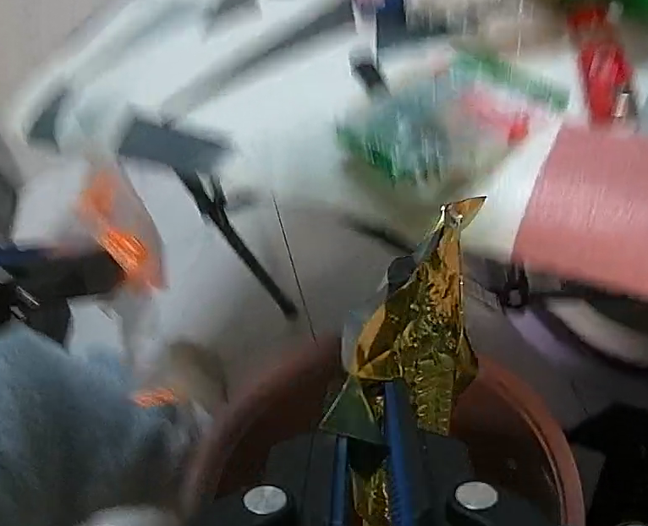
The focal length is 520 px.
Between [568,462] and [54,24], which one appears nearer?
[568,462]

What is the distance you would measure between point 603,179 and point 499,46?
0.332ft

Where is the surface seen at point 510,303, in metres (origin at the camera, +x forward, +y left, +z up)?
(0.422, -0.158, -0.034)

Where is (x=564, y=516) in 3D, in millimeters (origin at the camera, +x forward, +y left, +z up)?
(240, -130, -140)

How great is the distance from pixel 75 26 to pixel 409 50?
1227 mm

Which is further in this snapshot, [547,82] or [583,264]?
[547,82]

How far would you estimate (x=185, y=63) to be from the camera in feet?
1.10

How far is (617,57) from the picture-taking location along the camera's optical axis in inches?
7.69

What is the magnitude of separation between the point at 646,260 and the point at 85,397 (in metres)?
0.43

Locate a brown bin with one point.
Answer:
(524, 457)

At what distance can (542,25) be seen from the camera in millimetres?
223

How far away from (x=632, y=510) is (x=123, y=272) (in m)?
0.55

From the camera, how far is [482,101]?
0.22 m

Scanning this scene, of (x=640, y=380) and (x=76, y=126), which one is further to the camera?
(x=640, y=380)

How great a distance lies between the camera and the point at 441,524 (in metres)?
0.07

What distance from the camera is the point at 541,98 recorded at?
8.18 inches

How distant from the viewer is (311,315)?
30.90 inches

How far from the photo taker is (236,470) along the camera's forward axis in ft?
1.20
